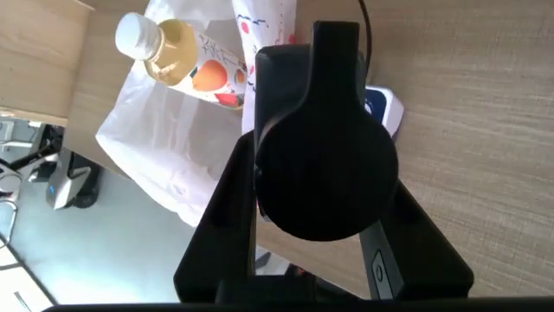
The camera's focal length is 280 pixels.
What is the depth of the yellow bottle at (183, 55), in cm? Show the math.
Actual size ≈ 6.3 cm
Opposite edges: (168, 86), (197, 31)
Size in the image = √((197 − 168)² + (86 − 31)²) = 62 px
Distance from the camera = focal length × actual size ÷ size in the image = 280 × 6.3 ÷ 62 = 28.5 cm
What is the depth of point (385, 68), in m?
0.308
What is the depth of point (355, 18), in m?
0.331
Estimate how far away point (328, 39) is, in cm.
6.9
